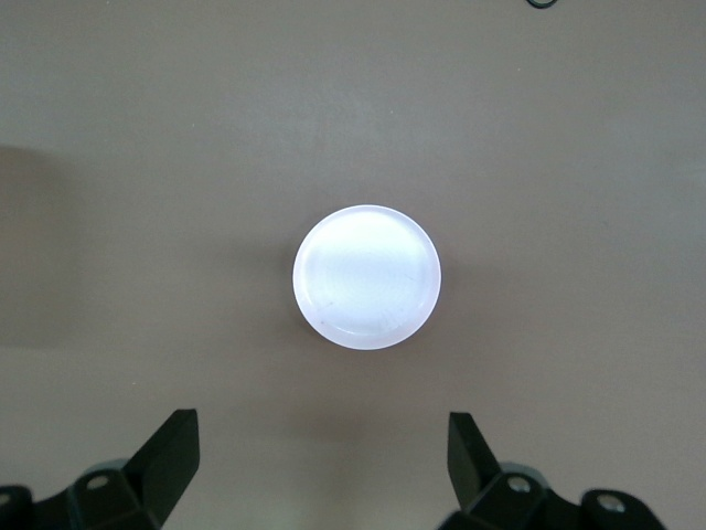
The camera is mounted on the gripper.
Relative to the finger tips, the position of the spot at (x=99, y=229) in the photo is higher.
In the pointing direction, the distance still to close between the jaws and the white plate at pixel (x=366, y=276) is 0.385 m.
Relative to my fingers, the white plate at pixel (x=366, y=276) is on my right.
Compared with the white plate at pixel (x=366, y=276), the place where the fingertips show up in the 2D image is lower.
